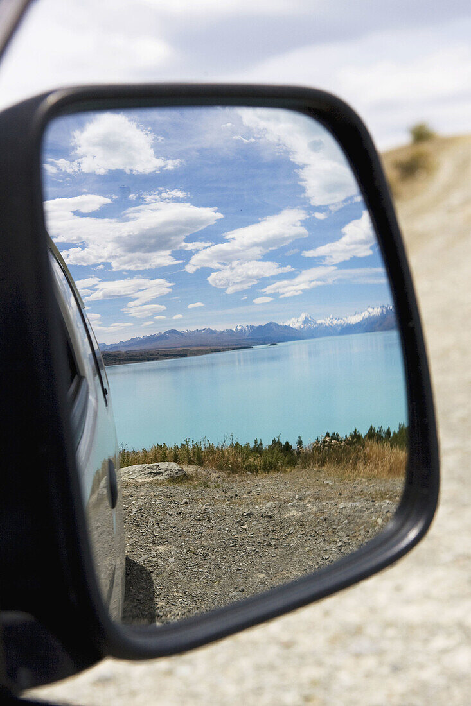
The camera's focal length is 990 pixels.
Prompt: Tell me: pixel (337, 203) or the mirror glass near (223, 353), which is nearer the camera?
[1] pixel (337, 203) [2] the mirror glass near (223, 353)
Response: [2] the mirror glass near (223, 353)

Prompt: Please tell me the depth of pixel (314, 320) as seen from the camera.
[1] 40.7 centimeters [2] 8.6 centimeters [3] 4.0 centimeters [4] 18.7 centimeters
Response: [1] 40.7 centimeters

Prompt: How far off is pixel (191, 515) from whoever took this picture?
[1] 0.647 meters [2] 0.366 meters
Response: [2] 0.366 meters

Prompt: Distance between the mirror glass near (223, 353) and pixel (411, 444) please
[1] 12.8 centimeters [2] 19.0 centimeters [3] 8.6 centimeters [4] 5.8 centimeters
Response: [1] 12.8 centimeters

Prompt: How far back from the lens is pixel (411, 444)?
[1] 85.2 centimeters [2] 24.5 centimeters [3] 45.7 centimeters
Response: [3] 45.7 centimeters

